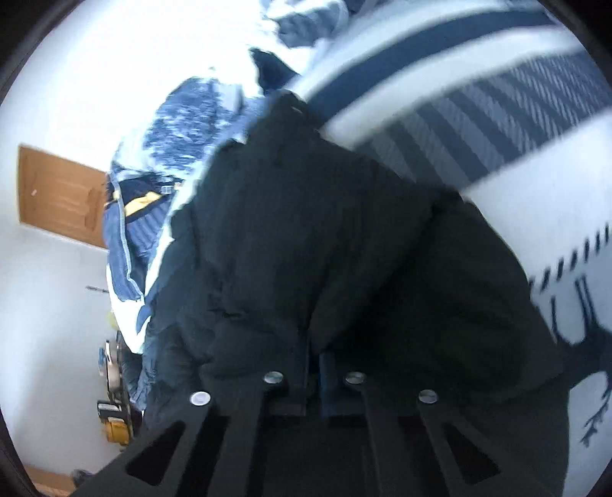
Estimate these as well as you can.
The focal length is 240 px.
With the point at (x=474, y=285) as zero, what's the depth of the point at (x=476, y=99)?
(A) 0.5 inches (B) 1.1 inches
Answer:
B
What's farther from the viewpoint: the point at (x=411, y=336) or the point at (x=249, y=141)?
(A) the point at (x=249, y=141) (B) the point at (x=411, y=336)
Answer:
A
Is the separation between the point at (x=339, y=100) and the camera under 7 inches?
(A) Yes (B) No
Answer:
B
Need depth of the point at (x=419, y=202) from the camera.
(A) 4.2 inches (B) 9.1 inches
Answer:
A
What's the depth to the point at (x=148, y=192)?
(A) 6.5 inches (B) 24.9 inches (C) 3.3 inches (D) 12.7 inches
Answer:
B
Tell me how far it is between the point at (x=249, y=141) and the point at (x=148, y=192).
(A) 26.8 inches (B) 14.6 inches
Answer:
A
